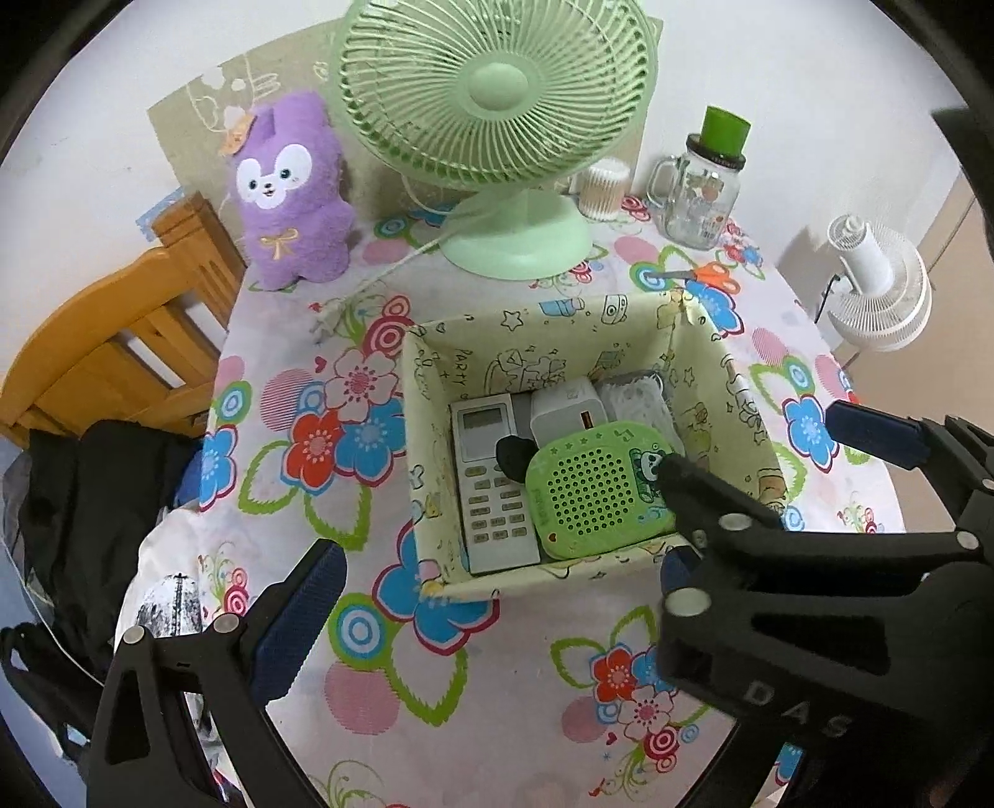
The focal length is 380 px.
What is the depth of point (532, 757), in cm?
18.8
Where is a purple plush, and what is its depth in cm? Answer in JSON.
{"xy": [286, 193], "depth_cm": 27.6}
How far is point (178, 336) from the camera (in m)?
0.422
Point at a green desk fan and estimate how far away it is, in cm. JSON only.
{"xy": [497, 125], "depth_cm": 18.3}
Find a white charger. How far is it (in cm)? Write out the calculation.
Pixel: (566, 411)
Opposite edges: (529, 423), (598, 396)
Size in pixels = sqrt((598 - 529)^2 + (423 - 396)^2) = 74 px
True size: about 4.6 cm
Depth = focal length * true size / size in pixels = 380 * 4.6 / 74 = 23.6 cm
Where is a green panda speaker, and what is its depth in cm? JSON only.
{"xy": [591, 491], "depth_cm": 21.5}
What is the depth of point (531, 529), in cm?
23.0
